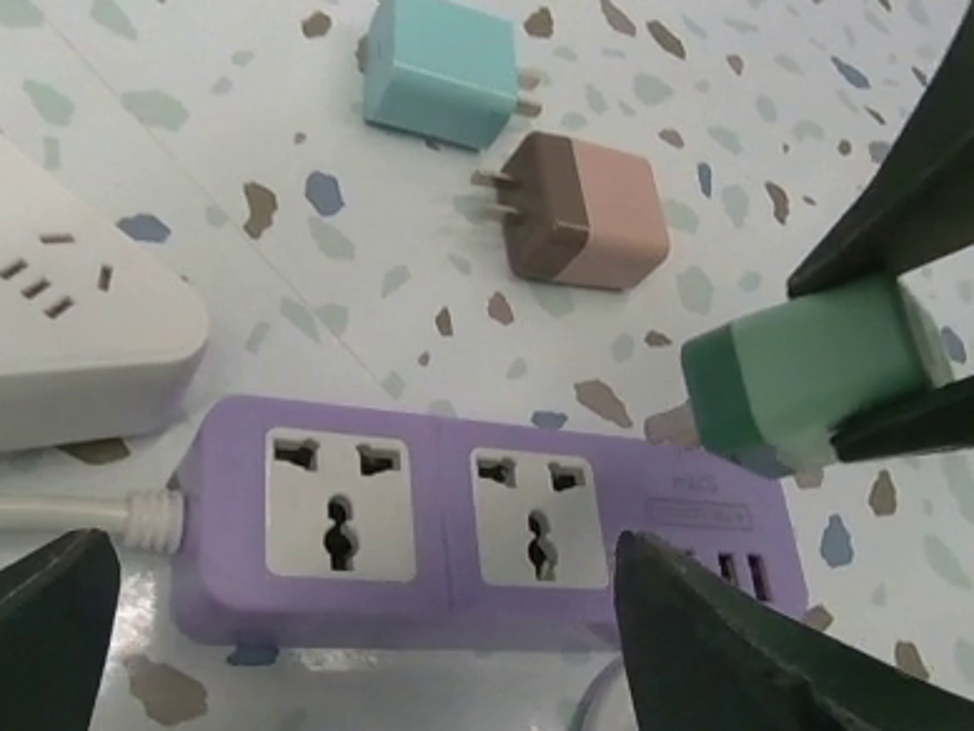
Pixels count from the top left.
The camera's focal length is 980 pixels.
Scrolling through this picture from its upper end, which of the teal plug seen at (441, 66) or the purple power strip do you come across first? the teal plug
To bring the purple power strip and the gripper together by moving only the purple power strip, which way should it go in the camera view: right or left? left
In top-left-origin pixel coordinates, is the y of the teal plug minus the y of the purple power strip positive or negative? negative
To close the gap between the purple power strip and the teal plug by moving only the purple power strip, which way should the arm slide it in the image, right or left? left
